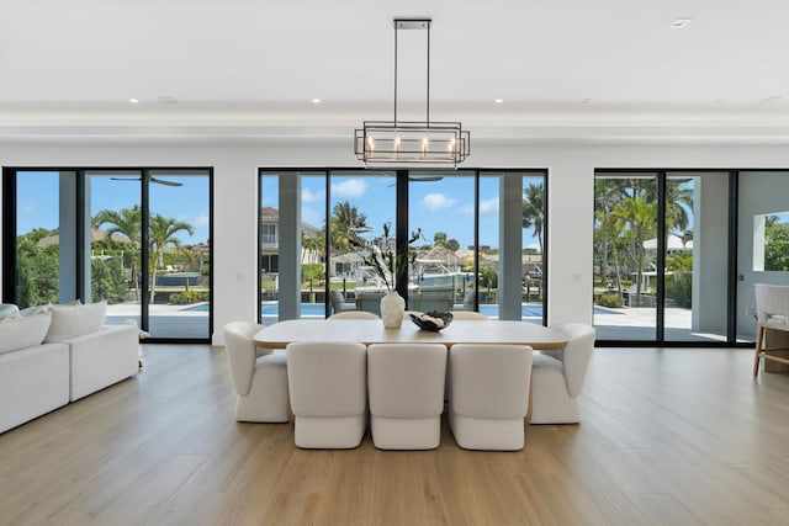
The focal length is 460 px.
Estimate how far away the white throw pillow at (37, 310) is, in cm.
394.9
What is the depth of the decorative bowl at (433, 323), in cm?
357.0
